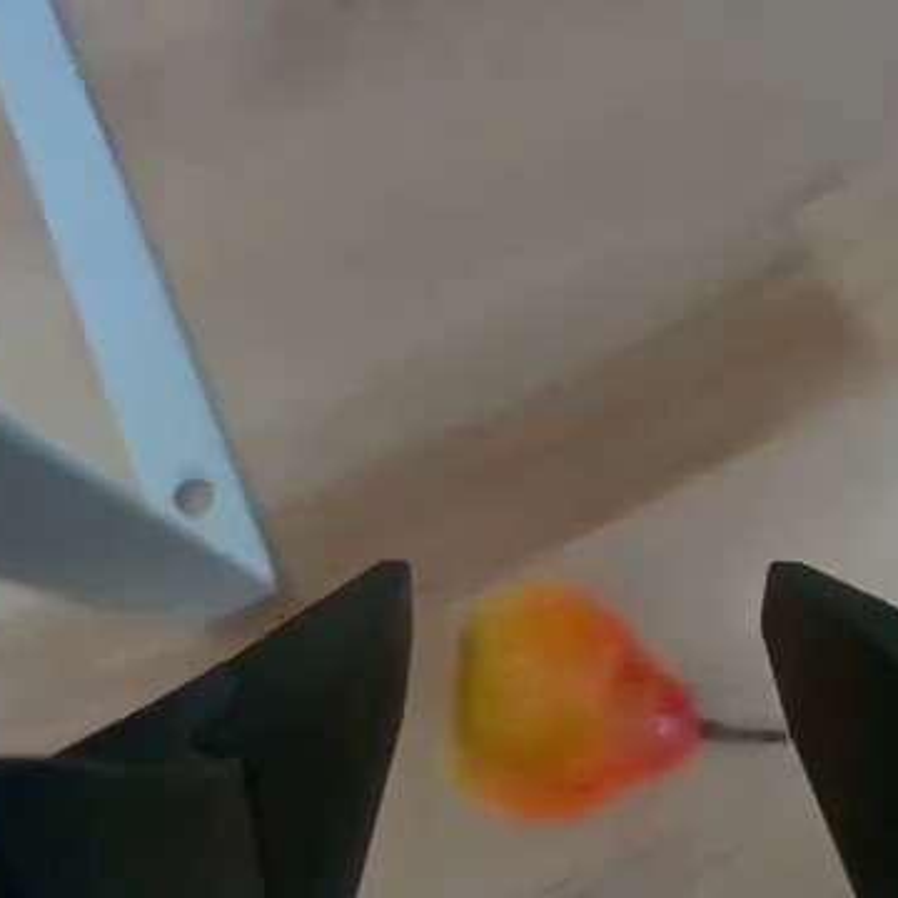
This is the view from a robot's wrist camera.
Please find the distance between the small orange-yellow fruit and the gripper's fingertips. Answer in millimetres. 16
